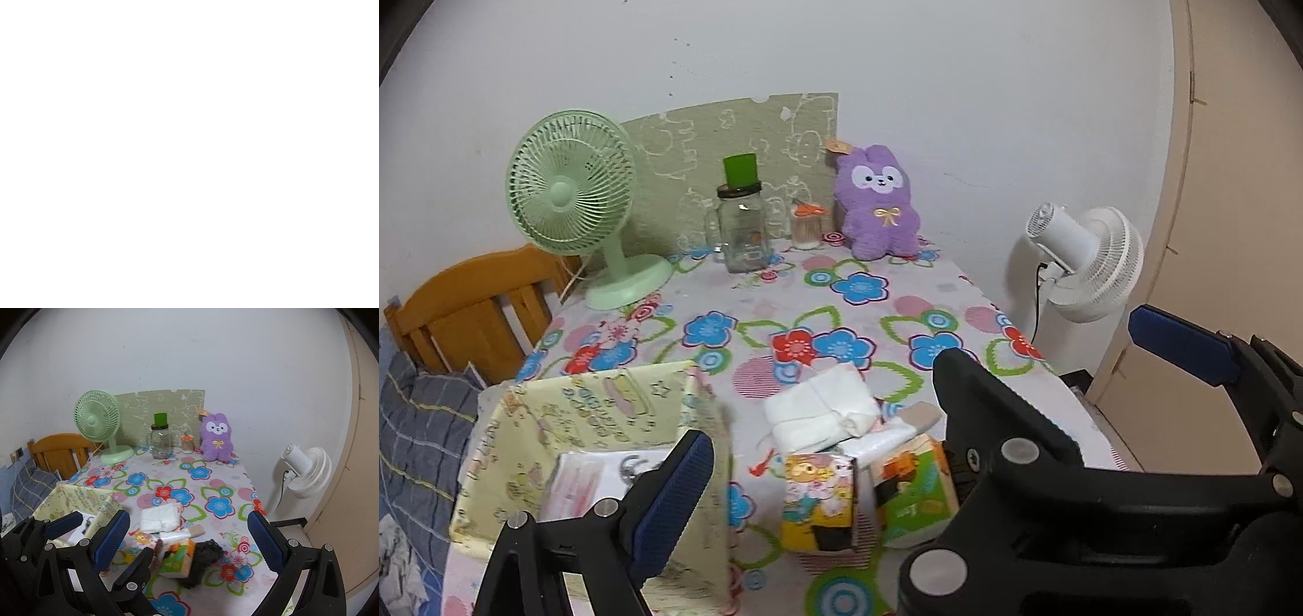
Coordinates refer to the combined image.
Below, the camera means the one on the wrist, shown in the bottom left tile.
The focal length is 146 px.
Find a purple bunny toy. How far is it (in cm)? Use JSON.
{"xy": [217, 438], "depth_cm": 56.3}
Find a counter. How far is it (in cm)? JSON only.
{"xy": [166, 478], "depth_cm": 48.0}
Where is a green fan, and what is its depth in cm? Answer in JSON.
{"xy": [99, 424], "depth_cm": 44.5}
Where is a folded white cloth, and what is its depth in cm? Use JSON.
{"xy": [161, 518], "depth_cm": 29.3}
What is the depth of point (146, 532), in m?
0.282
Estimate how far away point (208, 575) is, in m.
0.213
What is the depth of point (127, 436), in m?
0.703
